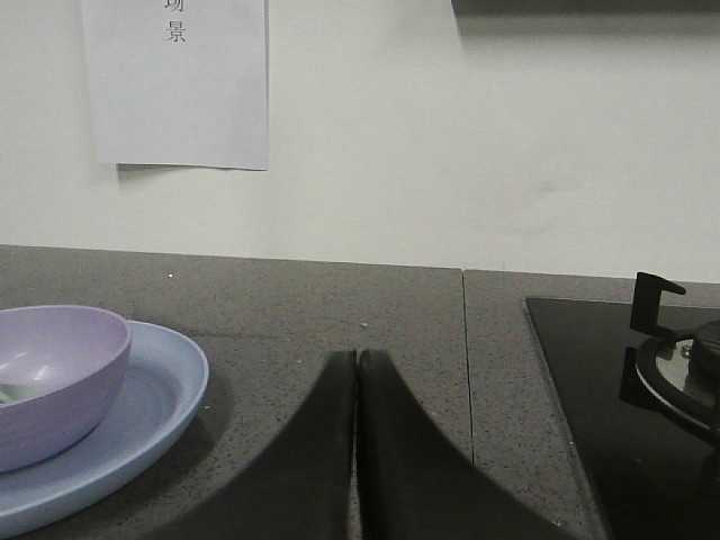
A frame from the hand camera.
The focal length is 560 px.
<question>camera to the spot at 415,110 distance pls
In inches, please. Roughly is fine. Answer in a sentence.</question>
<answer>The range from the camera to the spot at 415,110 is 25 in.</answer>
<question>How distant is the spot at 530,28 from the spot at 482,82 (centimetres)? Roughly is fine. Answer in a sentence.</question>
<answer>The segment joining the spot at 482,82 and the spot at 530,28 has a length of 7 cm.</answer>
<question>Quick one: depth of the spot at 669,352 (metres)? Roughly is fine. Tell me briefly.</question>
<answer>The spot at 669,352 sits 0.43 m from the camera.</answer>
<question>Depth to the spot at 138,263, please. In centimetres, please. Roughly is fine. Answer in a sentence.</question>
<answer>Measured from the camera, the spot at 138,263 is 69 cm away.</answer>
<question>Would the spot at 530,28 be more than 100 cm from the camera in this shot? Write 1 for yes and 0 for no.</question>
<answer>0</answer>
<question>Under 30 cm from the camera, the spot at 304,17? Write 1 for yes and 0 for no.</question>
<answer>0</answer>
